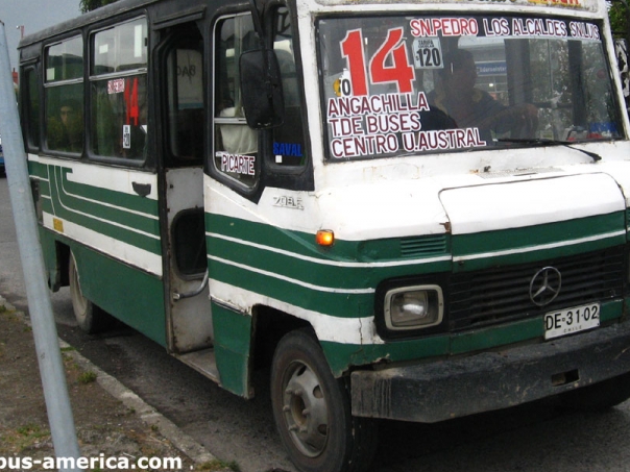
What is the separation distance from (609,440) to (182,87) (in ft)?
11.2

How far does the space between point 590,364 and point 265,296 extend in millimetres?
1651

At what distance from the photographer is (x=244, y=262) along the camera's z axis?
4732 millimetres

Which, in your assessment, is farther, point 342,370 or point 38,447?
point 38,447

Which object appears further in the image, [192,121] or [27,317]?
[27,317]

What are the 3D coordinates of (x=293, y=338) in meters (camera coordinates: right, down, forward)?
(-0.11, 0.52, 4.44)

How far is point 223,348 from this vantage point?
16.6 ft

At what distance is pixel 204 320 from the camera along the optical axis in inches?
233

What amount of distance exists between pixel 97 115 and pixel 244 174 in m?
2.66

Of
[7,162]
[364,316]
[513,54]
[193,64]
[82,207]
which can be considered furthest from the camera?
[82,207]

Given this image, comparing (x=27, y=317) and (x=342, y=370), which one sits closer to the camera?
(x=342, y=370)

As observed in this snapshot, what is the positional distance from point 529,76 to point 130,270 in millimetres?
3191

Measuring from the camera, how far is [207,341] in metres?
5.96

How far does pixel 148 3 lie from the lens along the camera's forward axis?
5.75 m

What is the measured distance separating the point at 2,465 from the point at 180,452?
3.11 feet

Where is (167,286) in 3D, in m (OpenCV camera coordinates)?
(-0.97, 0.33, 5.76)

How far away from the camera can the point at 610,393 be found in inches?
205

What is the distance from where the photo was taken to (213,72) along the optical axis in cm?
502

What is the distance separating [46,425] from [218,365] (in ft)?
3.78

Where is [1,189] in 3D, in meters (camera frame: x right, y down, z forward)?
(-9.18, -1.37, 25.60)

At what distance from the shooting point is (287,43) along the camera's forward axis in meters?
4.26

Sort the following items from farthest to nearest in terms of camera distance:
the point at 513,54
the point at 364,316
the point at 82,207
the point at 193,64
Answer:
the point at 82,207 → the point at 193,64 → the point at 513,54 → the point at 364,316

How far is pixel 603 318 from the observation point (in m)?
4.51
